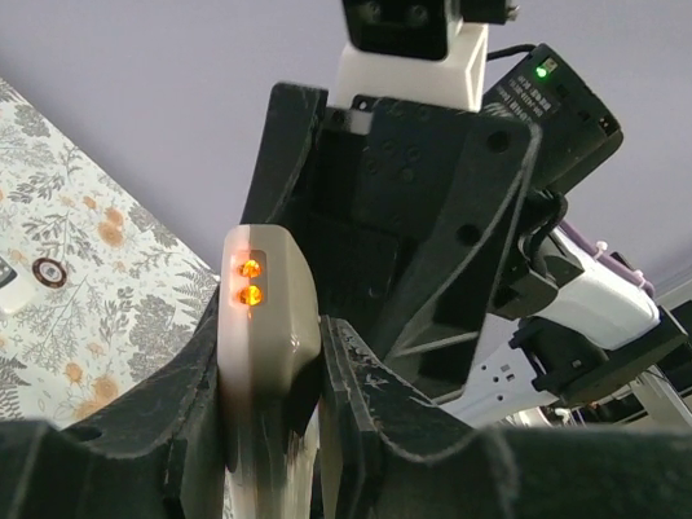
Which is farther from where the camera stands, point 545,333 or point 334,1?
point 334,1

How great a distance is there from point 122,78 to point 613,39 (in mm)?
650

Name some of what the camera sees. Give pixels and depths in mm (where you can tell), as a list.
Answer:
- remote control [267, 319]: 109 mm
- small black ring [47, 273]

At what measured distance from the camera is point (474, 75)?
0.729 feet

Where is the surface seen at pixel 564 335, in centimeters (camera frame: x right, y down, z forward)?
(20.2, 7.1, 54.1)

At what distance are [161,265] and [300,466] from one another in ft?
2.271

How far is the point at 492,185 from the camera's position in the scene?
188mm

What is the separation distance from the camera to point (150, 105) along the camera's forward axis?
0.775 metres

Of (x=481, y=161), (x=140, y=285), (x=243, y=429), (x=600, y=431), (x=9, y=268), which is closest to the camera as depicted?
(x=600, y=431)

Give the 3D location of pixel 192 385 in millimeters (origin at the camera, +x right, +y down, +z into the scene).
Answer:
(-26, 21, 93)

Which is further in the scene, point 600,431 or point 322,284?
point 322,284

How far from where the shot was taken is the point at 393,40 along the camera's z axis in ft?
0.713

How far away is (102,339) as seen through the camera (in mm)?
599

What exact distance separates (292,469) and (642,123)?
799mm

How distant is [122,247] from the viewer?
2.365ft

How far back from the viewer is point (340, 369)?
0.346 feet

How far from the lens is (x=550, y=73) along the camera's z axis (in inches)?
10.20

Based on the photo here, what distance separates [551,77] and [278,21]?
21.73 inches
